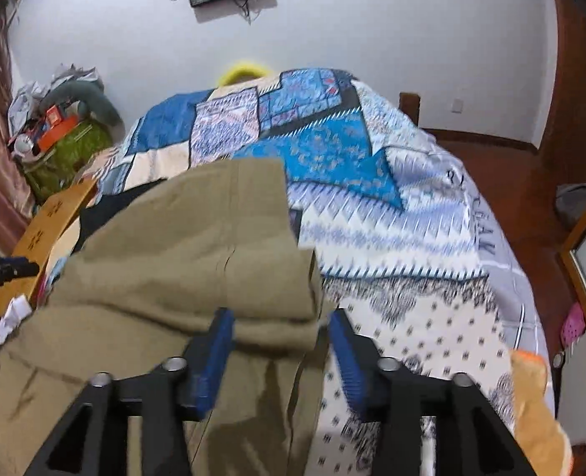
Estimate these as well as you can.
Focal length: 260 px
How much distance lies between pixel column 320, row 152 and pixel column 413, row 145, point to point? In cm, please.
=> 14.9 centimetres
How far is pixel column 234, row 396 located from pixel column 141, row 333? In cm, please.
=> 8.5 centimetres
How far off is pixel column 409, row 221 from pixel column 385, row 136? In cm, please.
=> 17.5 centimetres
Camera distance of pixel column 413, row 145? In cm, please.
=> 35.1 centimetres
